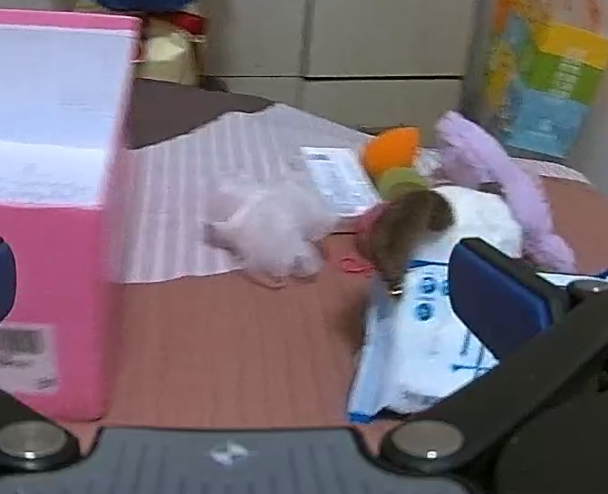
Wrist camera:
How distant is the reddish table located at (244, 359) from the purple plush located at (499, 160) in cm? Roughly is fine. Just the number.
Answer: 18
How far off is the purple plush located at (499, 160) from whoever took this picture in cm? Roughly is fine. Just the number.
Answer: 37
How far is the spot at (81, 274) from me, looking through this camera in cm? Roughly is fine. Just the number.
Answer: 23
As seen in the photo, which lies farther from the camera: the spot at (14, 197) or the spot at (366, 390)?
Answer: spot at (14, 197)
how far away is the colourful bag located at (548, 69) from the blue-and-white tissue pack located at (416, 342)
In cm, please. Roughly is fine. Just the number.
Answer: 68
By how much does the camera's distance to the colourful bag located at (548, 69) exceed its distance to the blue-and-white tissue pack located at (416, 342) in cm? Roughly is fine. Just the number.
Answer: 56
Compared with the white-and-brown plush located at (452, 219), is the spot at (95, 276) farther from the camera?
Answer: no
